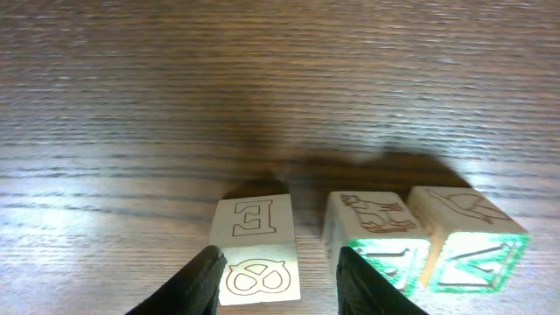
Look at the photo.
Before approaching the pale beige block at <251, 232>, how far must I move horizontally and vertically to be lined up (centimetres)? No need to be exact. Spell it out.
Answer:
One centimetre left / one centimetre up.
Guess how far the pale beige block at <251, 232> is from the lens. [centimetres] No need to be exact. Spell it out.
Answer:
Ten centimetres.
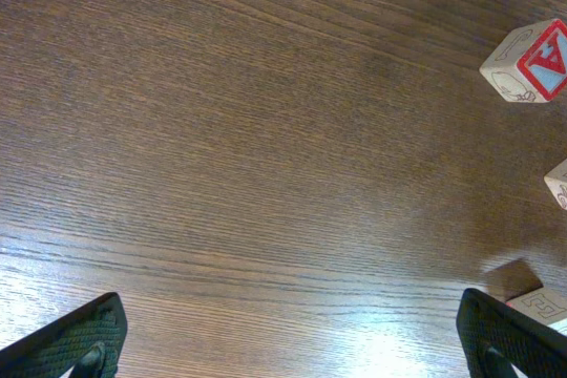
Before approaching the red-lettered cube at <539, 58>, how far must I move horizontally and vertically to be lined up (centimetres)? No need to be exact. Spell it out.
Answer:
Twelve centimetres right / six centimetres up.
Guess how far the red-lettered cube at <539, 58> is from the lens. [centimetres] No need to be exact. Spell it out.
Answer:
Seventeen centimetres.
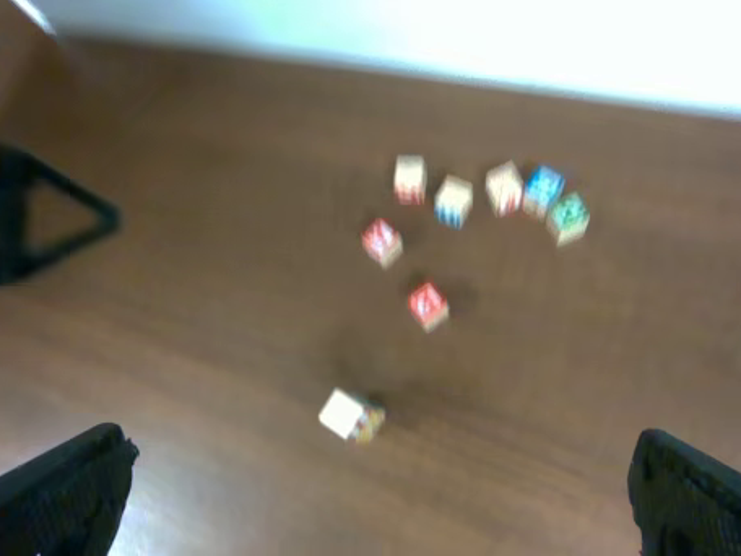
Guess how far the red-lettered cube at <426, 303> is from the lens. [centimetres] No need to be exact. Spell it out.
Answer:
Fifty-three centimetres.
